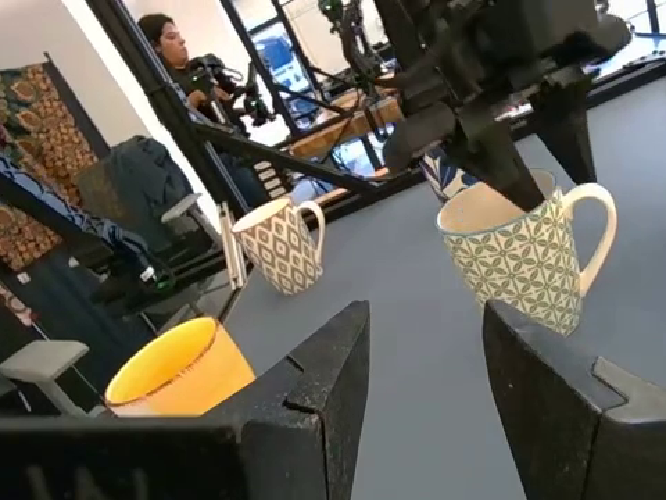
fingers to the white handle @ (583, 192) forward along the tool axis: 187 millimetres.
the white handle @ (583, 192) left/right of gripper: Right.
